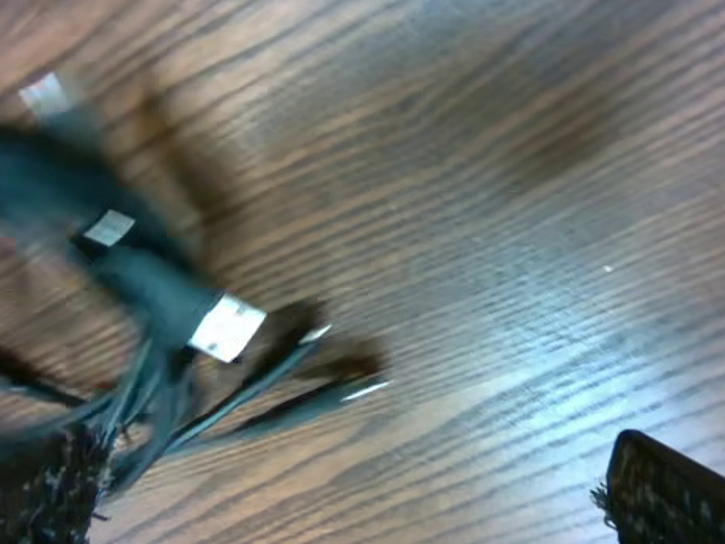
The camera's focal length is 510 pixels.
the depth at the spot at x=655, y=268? 14.3 cm
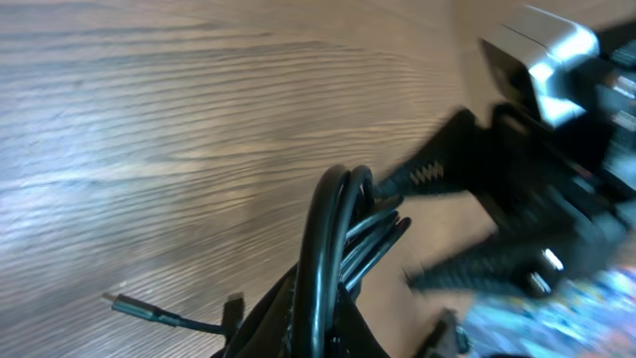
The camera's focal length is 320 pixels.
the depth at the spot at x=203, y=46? 29.6 cm
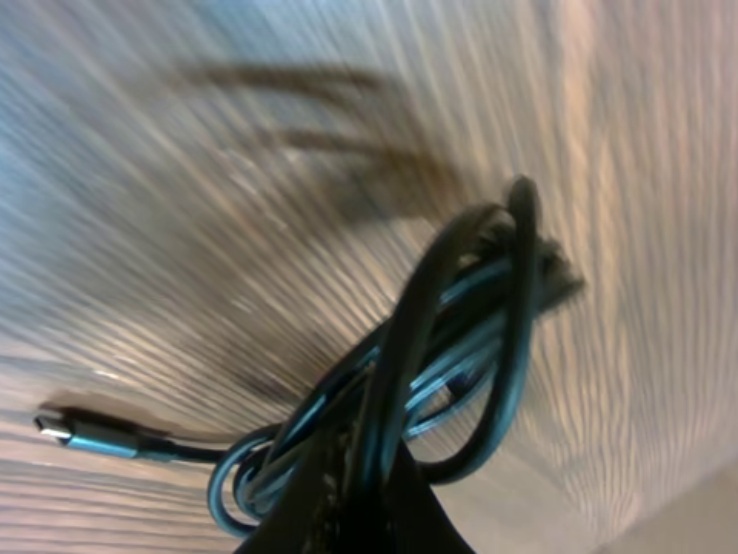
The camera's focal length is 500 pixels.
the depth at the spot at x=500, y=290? 10.5 cm
